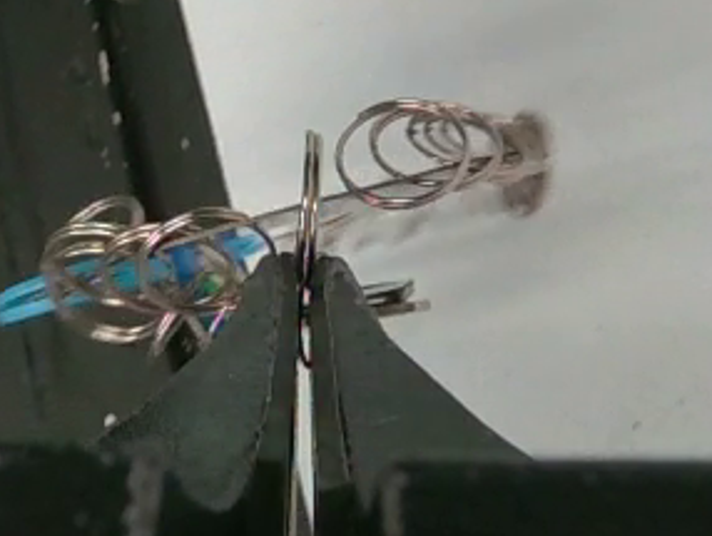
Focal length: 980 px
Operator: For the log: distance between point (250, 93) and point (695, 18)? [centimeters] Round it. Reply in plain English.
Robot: The actual distance between point (250, 93) and point (695, 18) is close to 19 centimeters.
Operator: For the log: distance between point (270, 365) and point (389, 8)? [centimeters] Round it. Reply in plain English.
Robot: The actual distance between point (270, 365) and point (389, 8) is close to 34 centimeters.
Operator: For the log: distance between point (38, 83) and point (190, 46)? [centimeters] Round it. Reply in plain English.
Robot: The actual distance between point (38, 83) and point (190, 46) is close to 7 centimeters.
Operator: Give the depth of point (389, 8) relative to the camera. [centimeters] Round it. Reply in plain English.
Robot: The image puts point (389, 8) at a depth of 42 centimeters.
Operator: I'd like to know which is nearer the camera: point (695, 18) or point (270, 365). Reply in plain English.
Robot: Looking at point (695, 18) and point (270, 365), the camera sits closer to point (270, 365).
